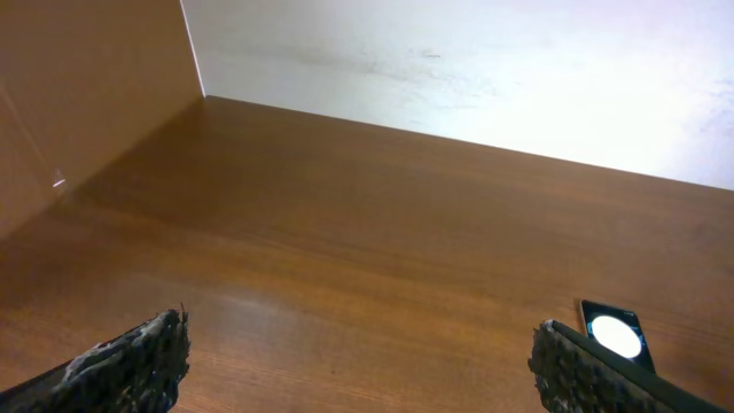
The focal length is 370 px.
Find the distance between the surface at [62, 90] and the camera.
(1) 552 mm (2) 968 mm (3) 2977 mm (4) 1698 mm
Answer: 1
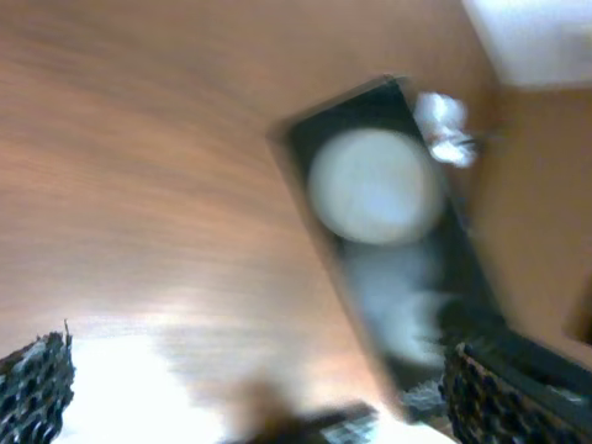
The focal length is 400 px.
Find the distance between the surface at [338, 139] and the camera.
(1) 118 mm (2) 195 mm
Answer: 2
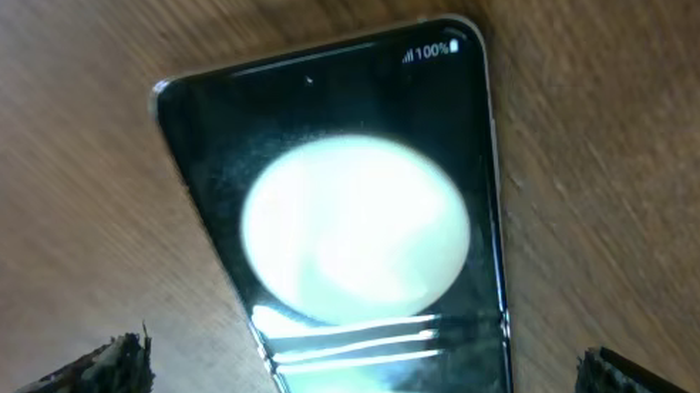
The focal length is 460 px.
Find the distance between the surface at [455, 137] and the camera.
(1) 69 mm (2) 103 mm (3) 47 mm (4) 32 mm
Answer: 2
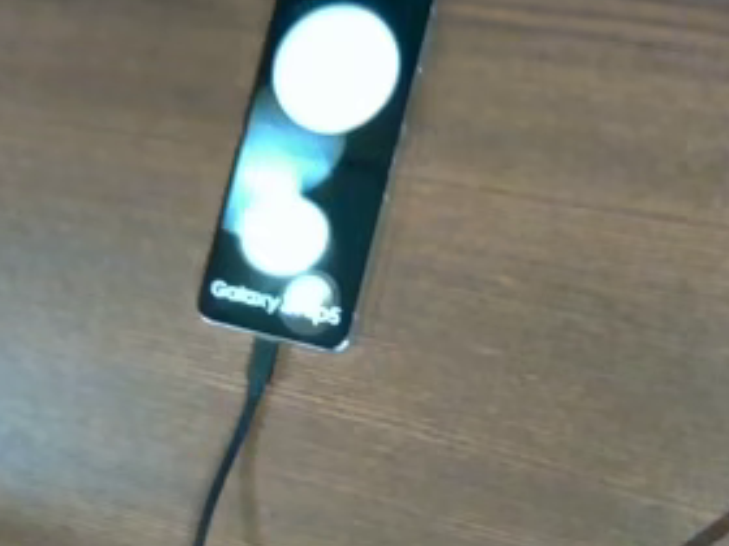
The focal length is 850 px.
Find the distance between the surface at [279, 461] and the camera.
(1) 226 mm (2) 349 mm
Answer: 2
